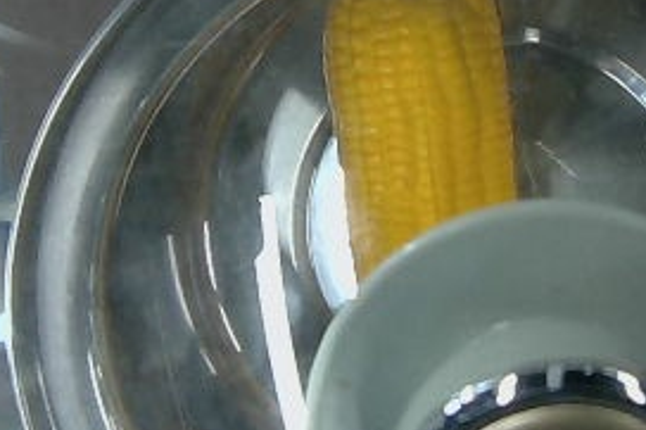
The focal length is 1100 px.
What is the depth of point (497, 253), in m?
0.15
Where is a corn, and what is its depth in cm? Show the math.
Pixel: (414, 65)
Endpoints: (336, 126), (507, 102)
Apparent span = sqrt((507 - 336)**2 + (126 - 102)**2) = 173 px
True span ~ 4.8 cm
Distance from the camera = focal length * true span / apparent span = 1100 * 4.8 / 173 = 30.5 cm
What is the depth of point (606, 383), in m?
0.14
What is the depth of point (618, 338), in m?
0.15
